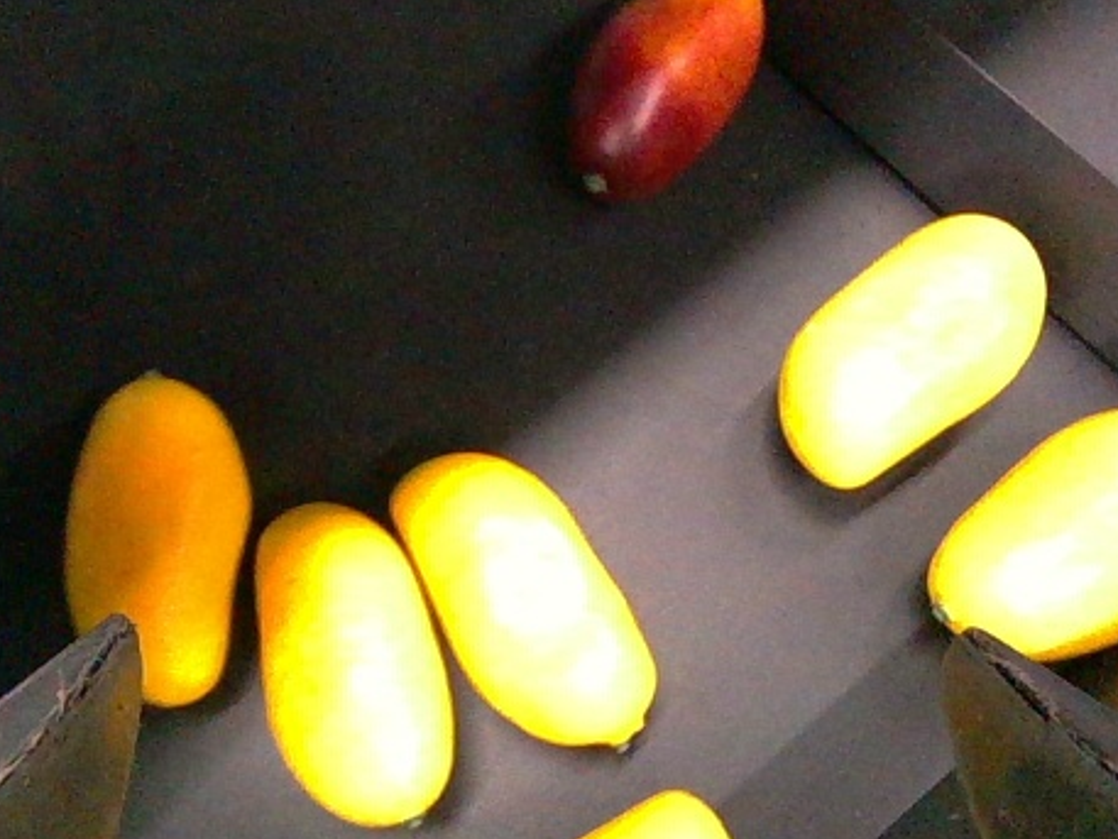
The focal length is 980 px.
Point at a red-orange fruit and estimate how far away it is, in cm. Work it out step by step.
Position in the image: (669, 62)
Edges: (612, 16), (724, 128)
Size in the image = √((724 - 612)² + (128 - 16)²) = 158 px
Actual size ≈ 6.5 cm
Distance from the camera = focal length · actual size / size in the image = 980 · 6.5 / 158 = 40.3 cm
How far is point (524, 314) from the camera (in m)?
0.402
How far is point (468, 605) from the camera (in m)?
0.310
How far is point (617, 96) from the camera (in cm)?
37.9
